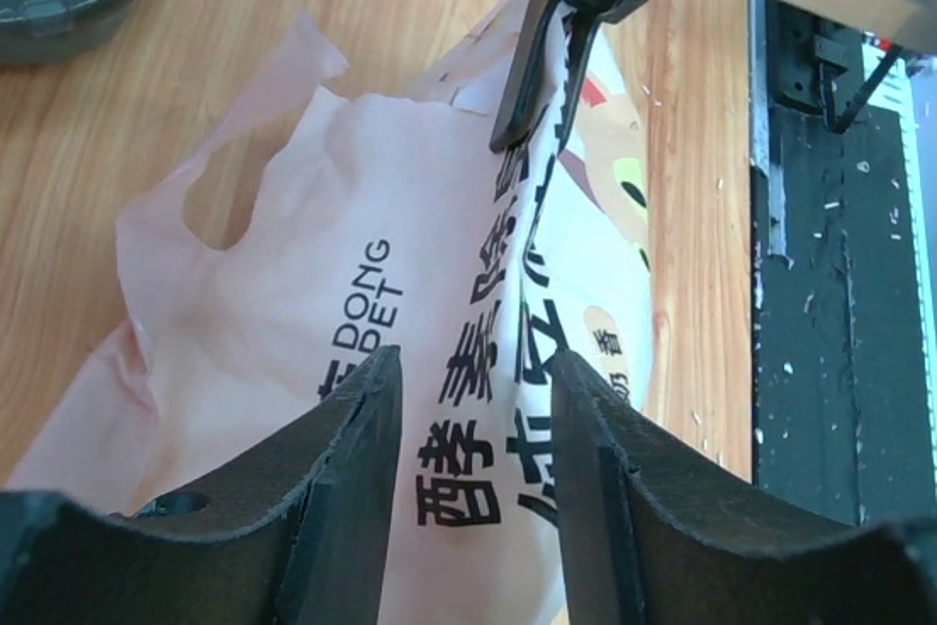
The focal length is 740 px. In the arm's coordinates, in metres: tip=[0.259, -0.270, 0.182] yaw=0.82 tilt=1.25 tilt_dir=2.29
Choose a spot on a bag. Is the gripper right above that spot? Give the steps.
Bag: pixel (445, 250)
Going straight down, the gripper lands at: (445, 386)
Offset right in the image ≈ 0.002 m
Offset up in the image ≈ 0.039 m
Image right, in the arm's axes = (cos(yaw), sin(yaw)) = (cos(0.82), sin(0.82)) = (0.682, 0.731)
Image up, in the arm's axes = (-sin(yaw), cos(yaw)) = (-0.731, 0.682)
Move = offset right * image right + offset up * image up = 0.002 * (0.682, 0.731) + 0.039 * (-0.731, 0.682) = (-0.027, 0.028) m
Target = tip + move = (0.259, -0.270) + (-0.027, 0.028) = (0.232, -0.242) m
Length of the move = sqrt((-0.027)^2 + 0.028^2) = 0.039 m
Lined up (within 0.02 m)? 0.039 >= 0.02, so no
